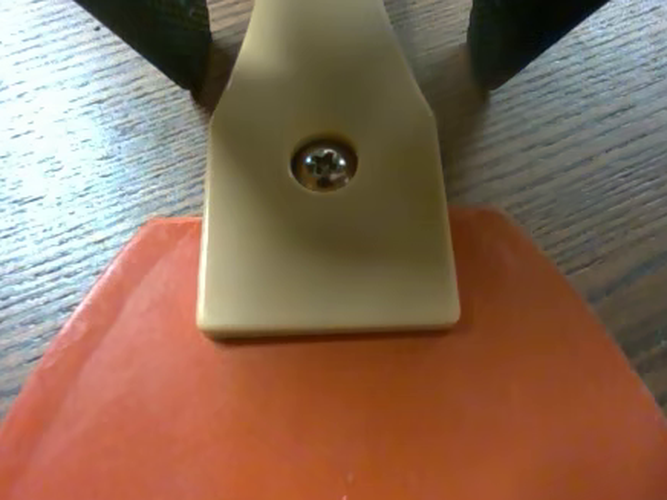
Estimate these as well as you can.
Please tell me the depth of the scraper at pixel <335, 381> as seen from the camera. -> 0.068m
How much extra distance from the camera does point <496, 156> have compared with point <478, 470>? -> 0.025m
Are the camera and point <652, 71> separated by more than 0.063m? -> yep
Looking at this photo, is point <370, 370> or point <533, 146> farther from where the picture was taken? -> point <533, 146>
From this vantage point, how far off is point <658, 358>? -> 0.078m
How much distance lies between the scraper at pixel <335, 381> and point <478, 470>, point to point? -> 0.022m
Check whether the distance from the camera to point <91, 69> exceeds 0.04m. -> yep
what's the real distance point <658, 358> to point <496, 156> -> 0.043m
